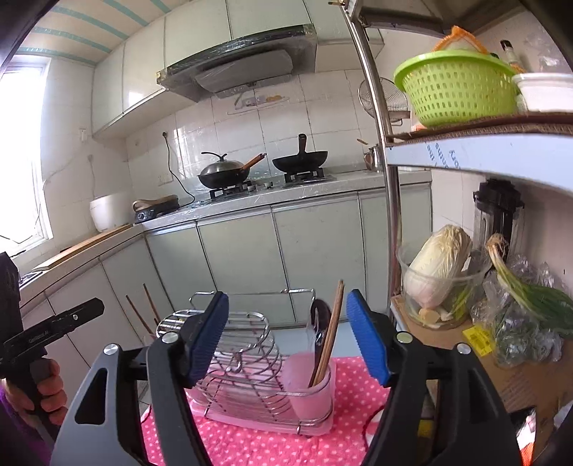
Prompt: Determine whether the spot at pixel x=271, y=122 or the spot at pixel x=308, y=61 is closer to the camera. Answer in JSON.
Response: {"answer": "spot at pixel x=308, y=61"}

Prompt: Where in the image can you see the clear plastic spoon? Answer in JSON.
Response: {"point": null}

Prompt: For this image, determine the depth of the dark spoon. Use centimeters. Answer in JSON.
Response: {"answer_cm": 24.1}

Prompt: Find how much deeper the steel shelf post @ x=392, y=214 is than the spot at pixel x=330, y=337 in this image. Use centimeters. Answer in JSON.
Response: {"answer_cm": 27.3}

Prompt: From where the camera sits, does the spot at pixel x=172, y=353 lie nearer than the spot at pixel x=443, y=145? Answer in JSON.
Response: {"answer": true}

